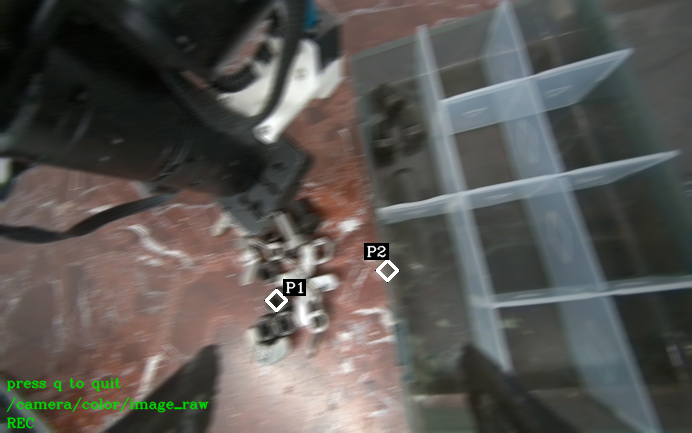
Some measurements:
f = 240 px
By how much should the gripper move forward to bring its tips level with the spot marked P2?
8.9 cm.
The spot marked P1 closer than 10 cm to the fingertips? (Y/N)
N.
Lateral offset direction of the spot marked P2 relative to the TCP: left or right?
Right.
